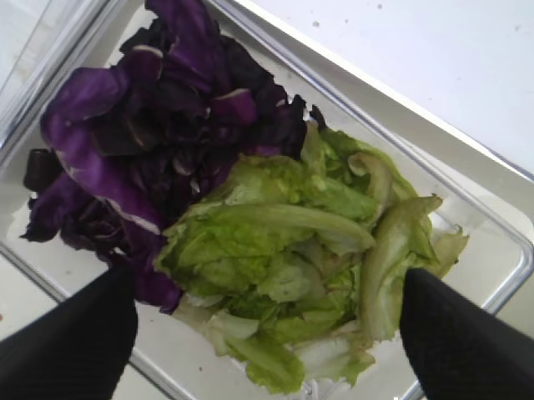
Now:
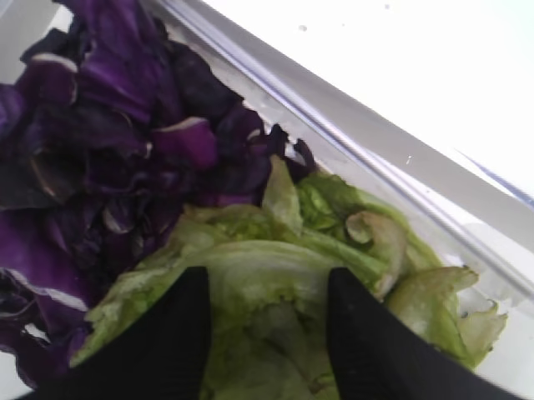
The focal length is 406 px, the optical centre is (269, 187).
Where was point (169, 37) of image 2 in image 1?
[221, 33]
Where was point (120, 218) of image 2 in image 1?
[185, 164]
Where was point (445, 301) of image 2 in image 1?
[420, 219]
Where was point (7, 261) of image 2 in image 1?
[107, 193]
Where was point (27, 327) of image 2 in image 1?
[114, 248]
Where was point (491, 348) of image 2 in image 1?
[456, 261]
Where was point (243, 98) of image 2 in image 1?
[273, 76]
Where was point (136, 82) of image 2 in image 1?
[202, 64]
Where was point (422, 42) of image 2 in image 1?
[407, 33]
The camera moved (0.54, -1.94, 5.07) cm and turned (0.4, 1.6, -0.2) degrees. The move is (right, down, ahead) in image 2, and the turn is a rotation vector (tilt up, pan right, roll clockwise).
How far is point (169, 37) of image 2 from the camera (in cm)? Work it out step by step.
Match in image 1: (221, 33)
Lens distortion: small
With the camera's turn undone = (221, 33) rotated by (-0.4, -1.6, 0.2) degrees = (210, 35)
Disparity in x = 210 - 169 = 41 px
Pixels from centre = 210 - 269 = -59 px
Depth = (focal length × move right - pixels from centre × move ahead) / disparity = (406 × 0.54 - (-59) × 5.07) / 41 = (219.24 - (-299.13)) / 41 = 518.37 / 41 = 12.6 cm
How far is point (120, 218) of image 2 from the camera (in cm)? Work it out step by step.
Match in image 1: (185, 164)
Lens distortion: small
With the camera's turn undone = (185, 164) rotated by (-0.4, -1.6, 0.2) degrees = (173, 166)
Disparity in x = 173 - 120 = 53 px
Pixels from centre = 173 - 269 = -96 px
Depth = (focal length × move right - pixels from centre × move ahead) / disparity = (406 × 0.54 - (-96) × 5.07) / 53 = (219.24 - (-486.72)) / 53 = 705.96 / 53 = 13.3 cm
